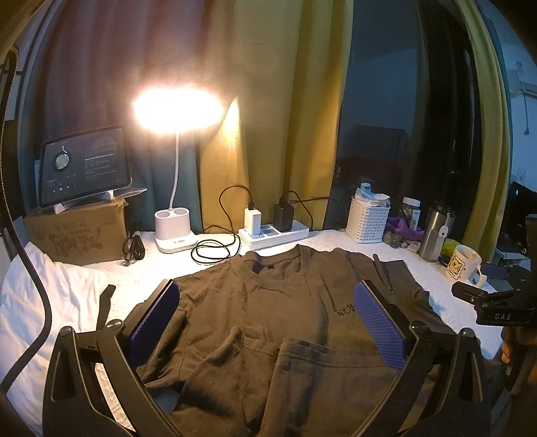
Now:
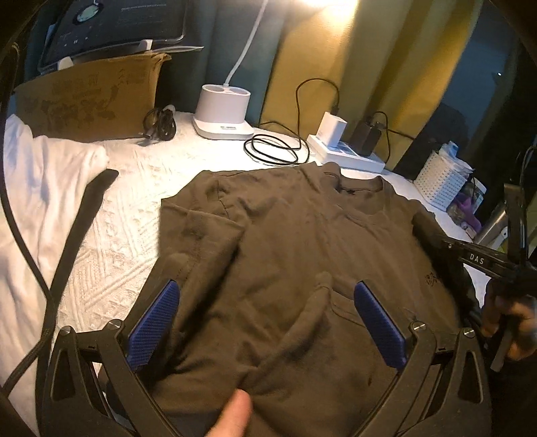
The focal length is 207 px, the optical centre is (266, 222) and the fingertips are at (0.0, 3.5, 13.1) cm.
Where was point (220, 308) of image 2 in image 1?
[177, 352]
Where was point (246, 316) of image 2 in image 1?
[193, 352]
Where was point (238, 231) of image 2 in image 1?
[183, 312]
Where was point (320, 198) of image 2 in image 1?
[239, 280]
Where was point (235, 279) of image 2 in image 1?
[184, 336]
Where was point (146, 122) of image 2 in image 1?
[124, 248]
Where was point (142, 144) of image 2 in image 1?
[125, 264]
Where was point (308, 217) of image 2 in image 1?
[231, 295]
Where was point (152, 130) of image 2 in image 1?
[129, 254]
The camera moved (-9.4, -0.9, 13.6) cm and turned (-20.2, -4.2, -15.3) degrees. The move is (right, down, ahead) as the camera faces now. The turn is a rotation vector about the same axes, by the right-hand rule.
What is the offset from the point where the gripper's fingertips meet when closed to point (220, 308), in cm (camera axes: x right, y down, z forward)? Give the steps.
Same point in image 1: (177, 352)
Lens distortion: too large to triangulate
Depth ~ 12.6 cm
Right of the camera ~ -3.1 cm
Down from the camera ~ 5.7 cm
From the fingertips = (right, down, depth) - fingertips = (-3.1, 5.7, 12.6) - (0.0, 3.5, 13.1) = (-3.1, 2.2, -0.5) cm
Between the fingers? no
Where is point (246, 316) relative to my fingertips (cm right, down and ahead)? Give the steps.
Same point in image 1: (193, 352)
Lens distortion: too large to triangulate
Depth ~ 12.7 cm
Right of the camera ~ -1.3 cm
Down from the camera ~ 6.3 cm
From the fingertips = (right, down, depth) - fingertips = (-1.3, 6.3, 12.7) - (0.0, 3.5, 13.1) = (-1.3, 2.8, -0.4) cm
Between the fingers? no
